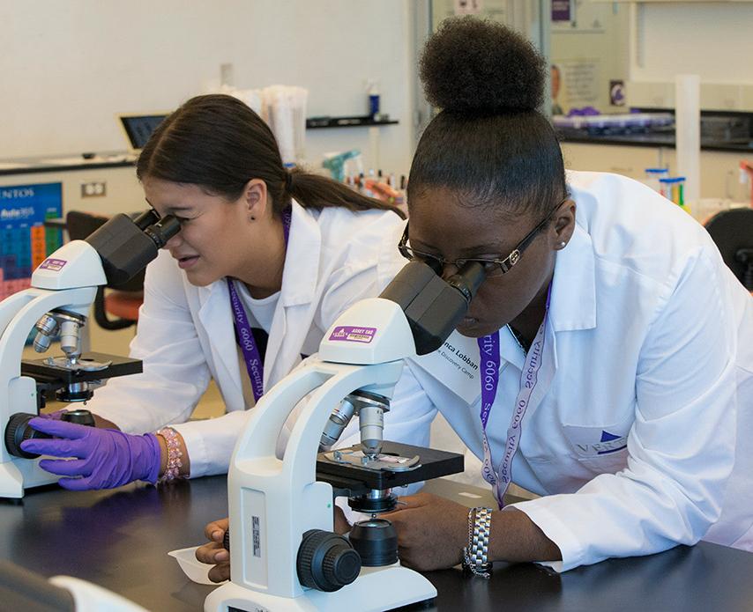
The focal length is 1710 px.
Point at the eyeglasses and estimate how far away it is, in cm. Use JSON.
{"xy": [486, 262], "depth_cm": 171.3}
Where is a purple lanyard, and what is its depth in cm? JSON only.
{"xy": [519, 409], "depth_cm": 189.6}
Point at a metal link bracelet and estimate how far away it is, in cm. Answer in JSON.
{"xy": [478, 542], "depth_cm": 170.0}
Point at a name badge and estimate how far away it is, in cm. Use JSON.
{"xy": [455, 366], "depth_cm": 193.7}
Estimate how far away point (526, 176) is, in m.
1.76
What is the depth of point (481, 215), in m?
1.72
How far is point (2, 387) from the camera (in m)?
1.99
